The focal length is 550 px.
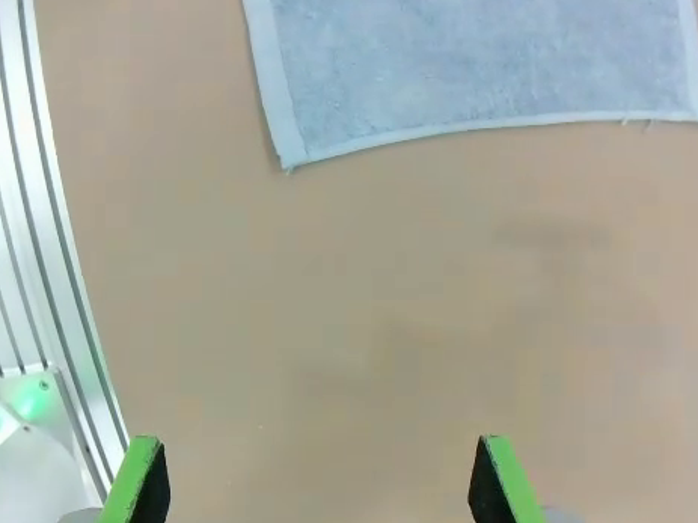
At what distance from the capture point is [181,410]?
37.5cm

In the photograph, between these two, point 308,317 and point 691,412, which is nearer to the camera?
point 308,317

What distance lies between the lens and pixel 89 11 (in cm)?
31.4

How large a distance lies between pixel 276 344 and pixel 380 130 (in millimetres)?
161

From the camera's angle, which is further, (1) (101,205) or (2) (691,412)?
(2) (691,412)

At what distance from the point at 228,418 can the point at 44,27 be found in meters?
0.311

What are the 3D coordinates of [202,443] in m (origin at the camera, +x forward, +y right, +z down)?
(0.381, -0.108, 0.135)

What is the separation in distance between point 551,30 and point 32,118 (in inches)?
18.00

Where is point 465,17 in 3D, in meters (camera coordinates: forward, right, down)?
(0.340, 0.080, -0.165)

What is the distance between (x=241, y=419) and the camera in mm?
381

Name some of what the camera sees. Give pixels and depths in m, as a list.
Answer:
- towel (465, 36): 0.343 m

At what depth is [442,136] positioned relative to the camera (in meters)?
0.355

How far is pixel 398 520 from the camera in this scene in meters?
0.411

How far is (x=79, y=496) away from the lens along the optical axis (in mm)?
508

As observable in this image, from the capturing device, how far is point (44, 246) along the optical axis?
18.88 inches

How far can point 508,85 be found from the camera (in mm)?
352

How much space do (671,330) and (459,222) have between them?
21.6 cm

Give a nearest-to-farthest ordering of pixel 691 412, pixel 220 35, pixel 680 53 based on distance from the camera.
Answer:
1. pixel 220 35
2. pixel 680 53
3. pixel 691 412
